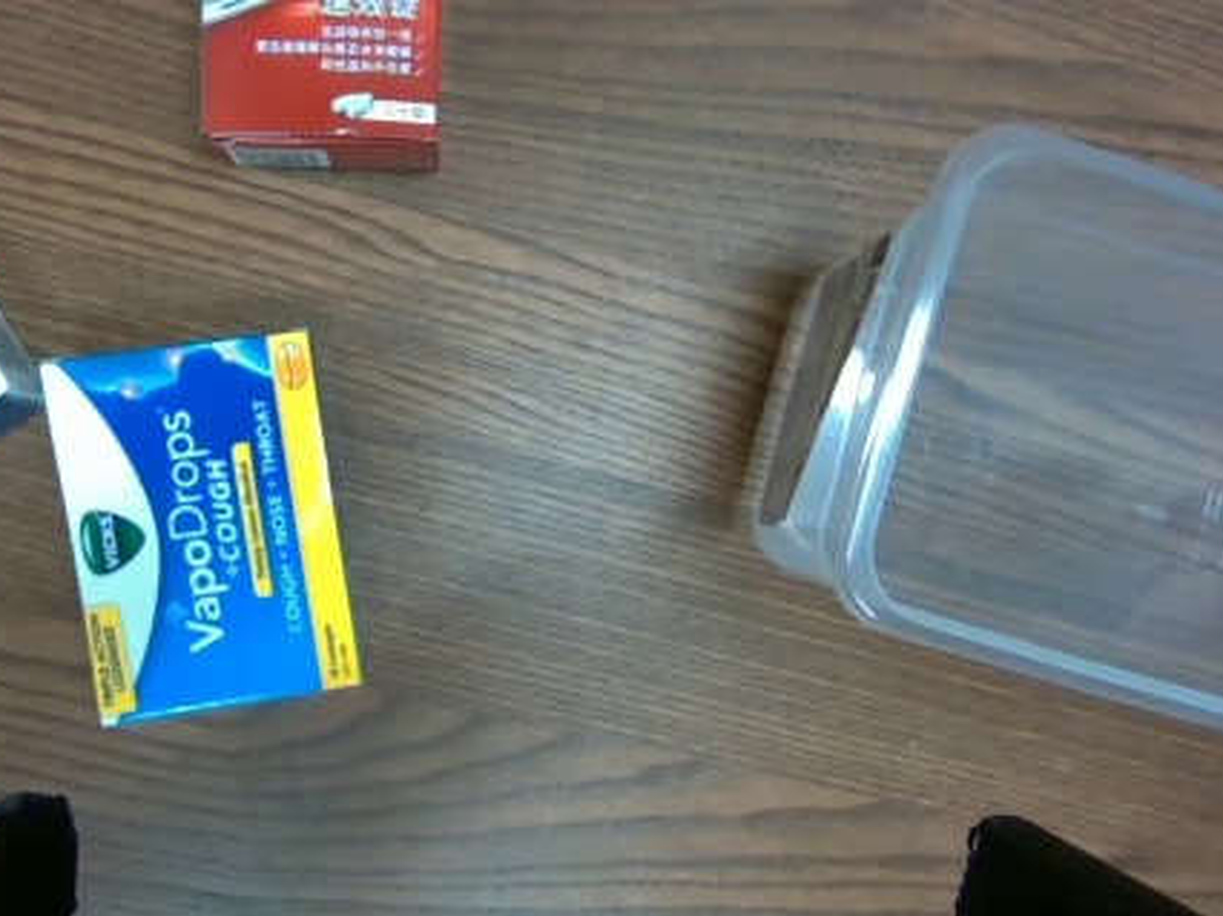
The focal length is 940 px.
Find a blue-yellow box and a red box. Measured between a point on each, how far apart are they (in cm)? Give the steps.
Blue-yellow box: pixel (188, 440), depth ≈ 28.0 cm
Red box: pixel (322, 67), depth ≈ 27.7 cm
Offset across the image ≈ 11.9 cm
Depth offset = 28.0 − 27.7 = 0.3 cm
Distance = √(offset across the image² + depth offset²) = √(11.9² + 0.3²) = 11.9 cm
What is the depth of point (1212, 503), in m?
0.349
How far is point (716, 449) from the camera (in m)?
0.328
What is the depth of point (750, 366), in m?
0.328
